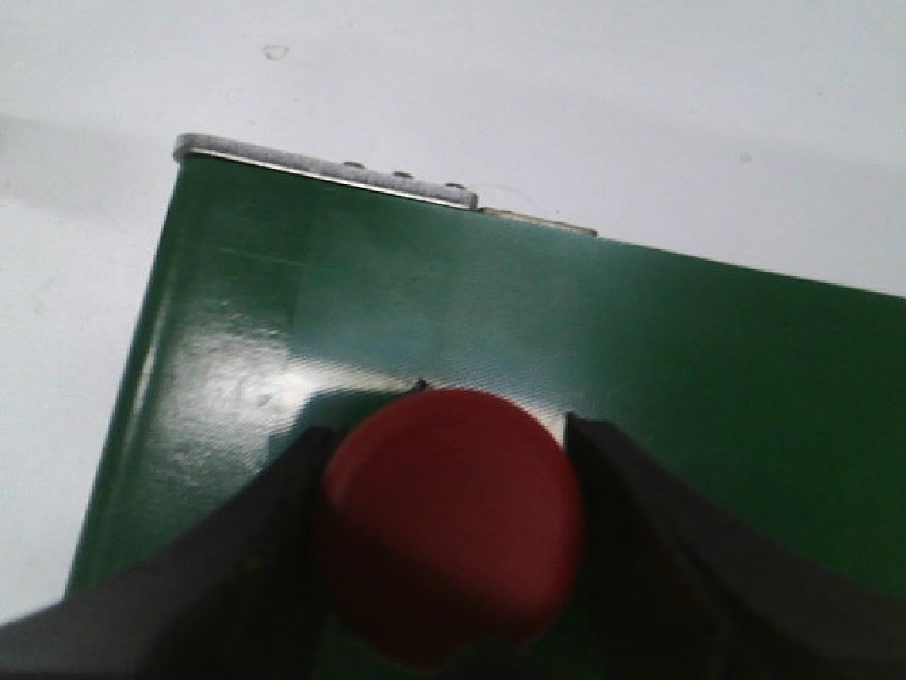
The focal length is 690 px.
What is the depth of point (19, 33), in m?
0.254
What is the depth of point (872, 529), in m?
0.176
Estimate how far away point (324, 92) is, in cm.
25.8
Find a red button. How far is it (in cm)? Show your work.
Location: (448, 531)
Endpoints: (320, 563), (577, 483)
Span in the image = √((577 - 320)² + (563 - 483)²) = 269 px
True span ≈ 3.9 cm
Distance = focal length · true span / span in the image = 690 · 3.9 / 269 = 10.0 cm
